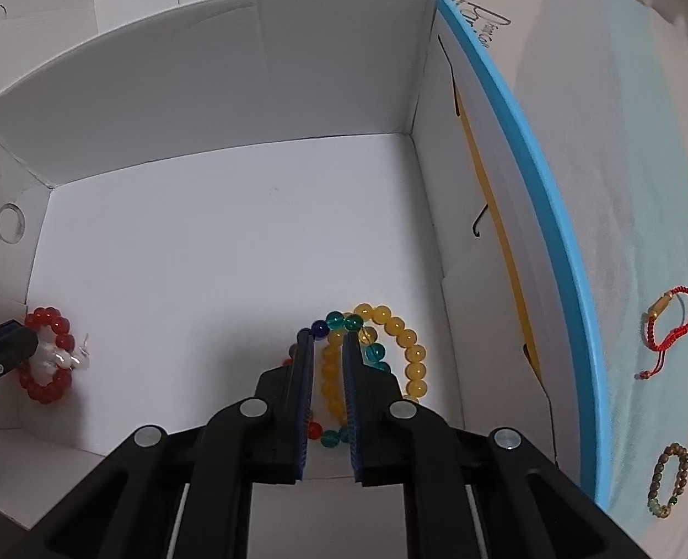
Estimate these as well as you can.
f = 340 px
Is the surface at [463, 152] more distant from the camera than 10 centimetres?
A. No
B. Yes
B

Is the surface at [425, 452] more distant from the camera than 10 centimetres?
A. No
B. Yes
A

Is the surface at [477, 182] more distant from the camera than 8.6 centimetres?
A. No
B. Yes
B

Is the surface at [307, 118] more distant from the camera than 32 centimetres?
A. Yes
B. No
B

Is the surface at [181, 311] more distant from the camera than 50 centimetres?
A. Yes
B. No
B

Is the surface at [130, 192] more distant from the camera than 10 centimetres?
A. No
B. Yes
B

